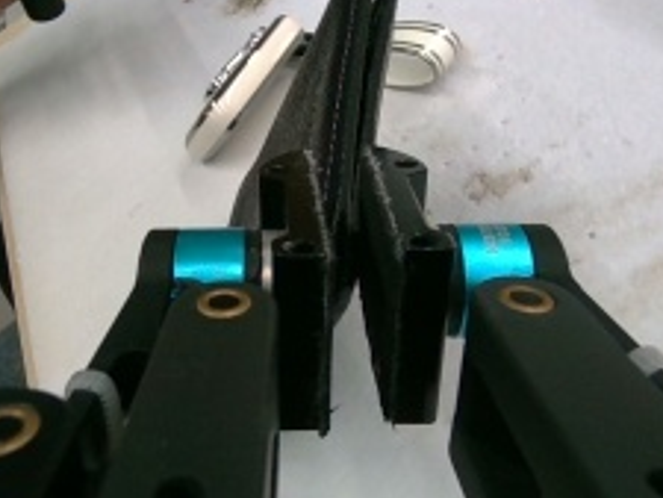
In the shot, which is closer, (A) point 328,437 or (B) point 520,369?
(B) point 520,369

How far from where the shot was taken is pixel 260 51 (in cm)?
26.2

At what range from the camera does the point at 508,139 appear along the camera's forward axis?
22.5 centimetres

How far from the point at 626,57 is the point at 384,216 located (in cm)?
17.1

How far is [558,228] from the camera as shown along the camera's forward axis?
0.646 feet

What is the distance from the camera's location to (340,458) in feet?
0.579

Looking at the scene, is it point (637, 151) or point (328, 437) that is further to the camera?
point (637, 151)

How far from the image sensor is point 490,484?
3.08 inches

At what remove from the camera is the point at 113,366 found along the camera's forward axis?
7.5 cm

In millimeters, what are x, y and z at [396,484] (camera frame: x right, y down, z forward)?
(16, 61, 167)

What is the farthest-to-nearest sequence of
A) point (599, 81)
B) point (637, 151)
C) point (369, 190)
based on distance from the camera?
1. point (599, 81)
2. point (637, 151)
3. point (369, 190)

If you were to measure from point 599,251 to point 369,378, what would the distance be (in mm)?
75

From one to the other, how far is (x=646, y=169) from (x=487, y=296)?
0.145 meters

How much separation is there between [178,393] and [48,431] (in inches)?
0.47

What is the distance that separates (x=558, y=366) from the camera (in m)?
0.066

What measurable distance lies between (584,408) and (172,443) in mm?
37

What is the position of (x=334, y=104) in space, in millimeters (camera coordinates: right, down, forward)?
(0, -31, 137)

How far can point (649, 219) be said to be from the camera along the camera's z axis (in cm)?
18.8

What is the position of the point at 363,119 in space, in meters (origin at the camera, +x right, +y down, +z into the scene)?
(0.007, -0.028, 0.141)

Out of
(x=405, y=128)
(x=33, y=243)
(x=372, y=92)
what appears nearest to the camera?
(x=372, y=92)

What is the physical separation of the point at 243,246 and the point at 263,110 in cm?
20.1

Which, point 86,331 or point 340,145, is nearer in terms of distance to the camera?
point 340,145

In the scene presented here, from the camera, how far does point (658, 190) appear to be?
0.193 metres
